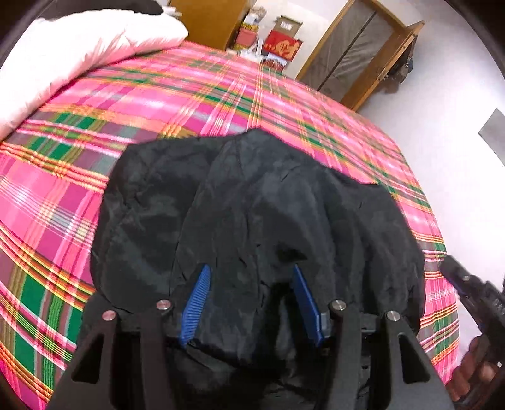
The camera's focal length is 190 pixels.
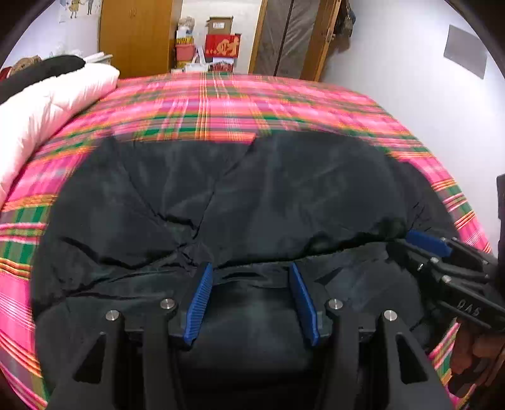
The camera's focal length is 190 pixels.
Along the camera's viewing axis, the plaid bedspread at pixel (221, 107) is 45.4 cm out.
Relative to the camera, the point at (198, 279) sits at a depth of 9.3 cm.
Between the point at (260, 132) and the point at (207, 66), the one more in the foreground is the point at (260, 132).
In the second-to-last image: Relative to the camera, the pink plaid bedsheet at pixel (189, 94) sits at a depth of 36.2 cm.
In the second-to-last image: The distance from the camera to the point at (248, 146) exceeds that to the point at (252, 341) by 7.0 cm.
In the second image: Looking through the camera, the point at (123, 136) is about 32.5 cm away.
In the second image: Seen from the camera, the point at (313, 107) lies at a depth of 56.3 cm.
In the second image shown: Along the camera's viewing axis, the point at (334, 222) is 14.7 cm out.
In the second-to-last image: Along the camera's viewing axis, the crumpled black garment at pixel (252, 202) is 14.8 cm out.
